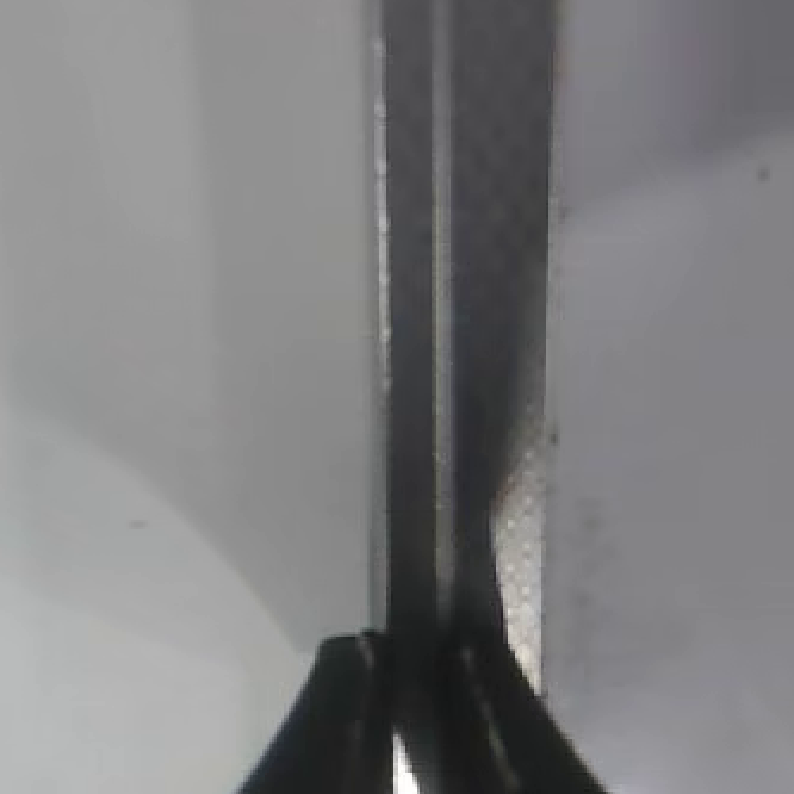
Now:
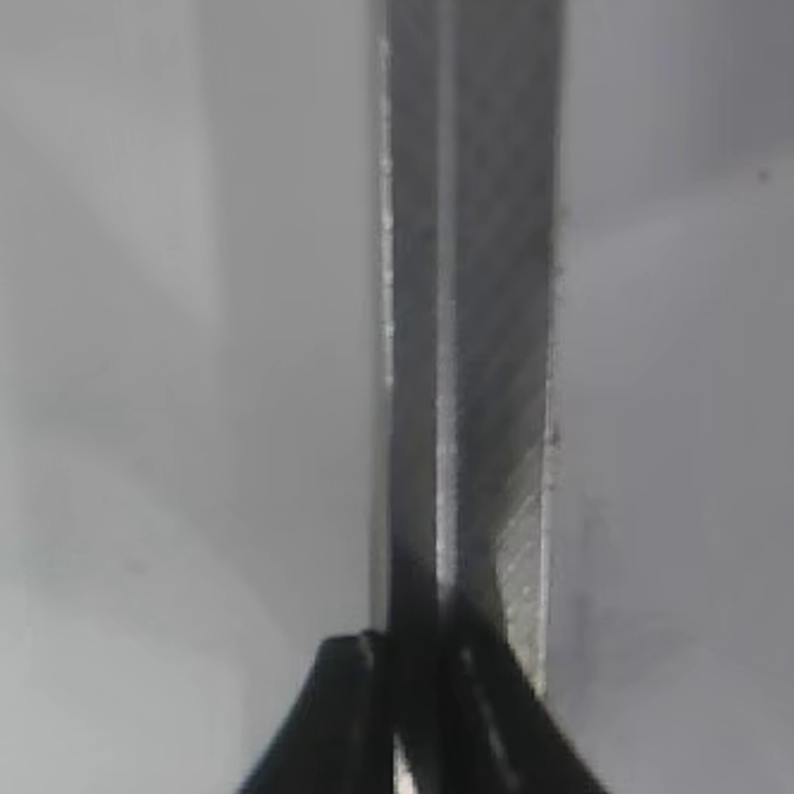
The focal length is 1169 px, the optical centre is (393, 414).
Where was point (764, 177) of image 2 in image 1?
[762, 166]
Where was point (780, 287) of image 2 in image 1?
[779, 276]
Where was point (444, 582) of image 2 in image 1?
[443, 584]
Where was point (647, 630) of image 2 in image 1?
[647, 621]
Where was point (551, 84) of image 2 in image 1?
[546, 74]
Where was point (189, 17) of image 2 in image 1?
[175, 10]
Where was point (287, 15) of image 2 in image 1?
[275, 7]
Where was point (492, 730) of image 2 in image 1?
on the gripper
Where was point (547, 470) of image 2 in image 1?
[545, 464]
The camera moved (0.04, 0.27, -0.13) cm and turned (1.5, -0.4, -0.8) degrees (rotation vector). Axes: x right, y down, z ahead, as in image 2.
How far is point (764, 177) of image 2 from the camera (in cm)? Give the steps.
Match in image 1: (762, 166)
Lens distortion: small
Corrected for the turn = (762, 166) rotated by (-1.5, 0.4, 0.8) degrees = (772, 202)
Disparity in y = 202 - 177 = 25 px
Pixels from centre = 202 - 414 = -212 px
Depth = (focal length × move down - pixels from centre × move ahead) / disparity = (1169 × 0.27 - (-212) × (-0.13)) / 25 = (315.63 - 27.56) / 25 = 288.07 / 25 = 11.5 cm
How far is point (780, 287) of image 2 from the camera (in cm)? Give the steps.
Match in image 1: (779, 276)
Lens distortion: small
Corrected for the turn = (779, 276) rotated by (-1.5, 0.4, 0.8) degrees = (789, 312)
Disparity in y = 312 - 287 = 25 px
Pixels from centre = 312 - 414 = -102 px
Depth = (focal length × move down - pixels from centre × move ahead) / disparity = (1169 × 0.27 - (-102) × (-0.13)) / 25 = (315.63 - 13.26) / 25 = 302.37 / 25 = 12.1 cm
